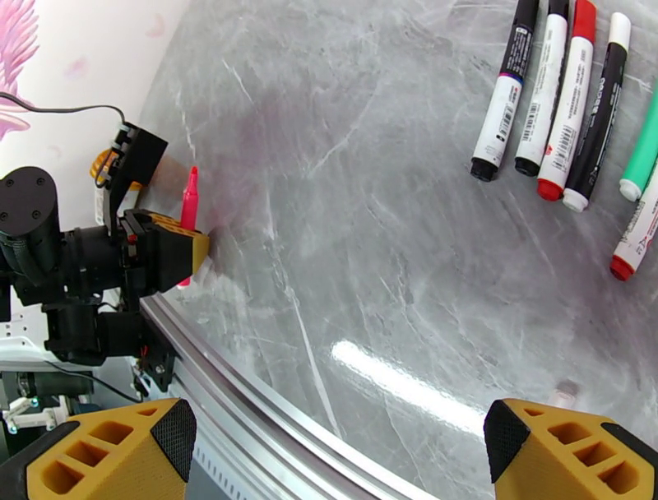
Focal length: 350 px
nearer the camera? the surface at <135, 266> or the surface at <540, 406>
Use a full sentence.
Measured from the camera, the closer of the surface at <135, 266> and the surface at <540, 406> is the surface at <540, 406>.

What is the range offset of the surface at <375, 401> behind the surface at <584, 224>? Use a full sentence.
Depth-wise, the surface at <375, 401> exceeds the surface at <584, 224> by 6.5 centimetres.

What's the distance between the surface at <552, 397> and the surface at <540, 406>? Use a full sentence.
A string stretched from the surface at <552, 397> to the surface at <540, 406> would measure 10.0 centimetres.

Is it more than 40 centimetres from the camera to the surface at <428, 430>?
no

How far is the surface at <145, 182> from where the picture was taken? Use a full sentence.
The z-distance from the camera to the surface at <145, 182> is 24.8 centimetres.

